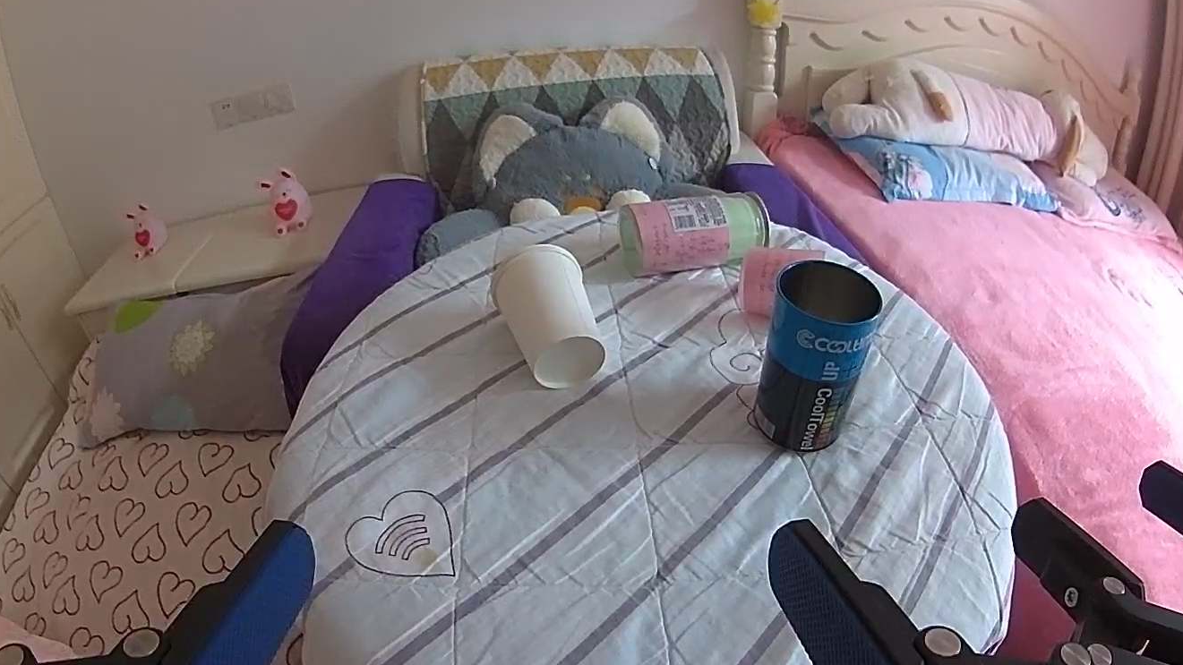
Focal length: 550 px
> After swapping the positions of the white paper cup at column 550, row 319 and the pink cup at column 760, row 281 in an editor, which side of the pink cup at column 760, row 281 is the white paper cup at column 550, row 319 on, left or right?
Right
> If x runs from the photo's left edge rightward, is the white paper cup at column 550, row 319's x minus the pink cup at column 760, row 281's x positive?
No
